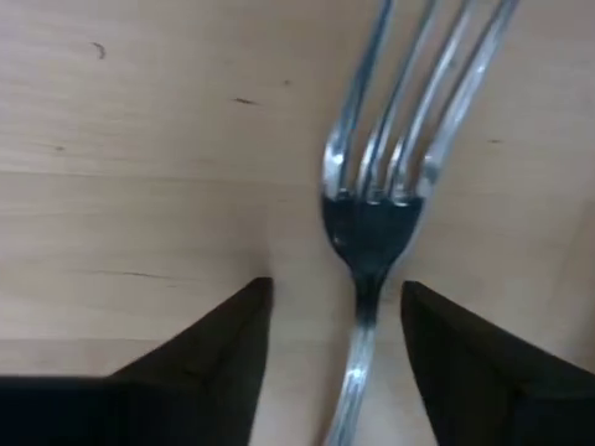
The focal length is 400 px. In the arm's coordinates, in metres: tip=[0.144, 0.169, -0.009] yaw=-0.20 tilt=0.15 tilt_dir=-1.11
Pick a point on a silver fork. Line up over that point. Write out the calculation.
Silver fork: pixel (372, 209)
Going straight down, the gripper lands at: (335, 289)
Offset right in the image ≈ 0.007 m
Offset up in the image ≈ 0.025 m
Image right, in the arm's axes = (cos(yaw), sin(yaw)) = (cos(-0.20), sin(-0.20)) = (0.980, -0.199)
Image up, in the arm's axes = (-sin(yaw), cos(yaw)) = (0.199, 0.980)
Move = offset right × image right + offset up × image up = 0.007 × (0.980, -0.199) + 0.025 × (0.199, 0.980) = (0.012, 0.023) m
New position = tip + move = (0.144, 0.169) + (0.012, 0.023) = (0.156, 0.192) m
Distance to move = √(0.012² + 0.023²) = 0.026 m
Lined up to begin with (within 0.02 m)? 0.026 ≥ 0.02, so no
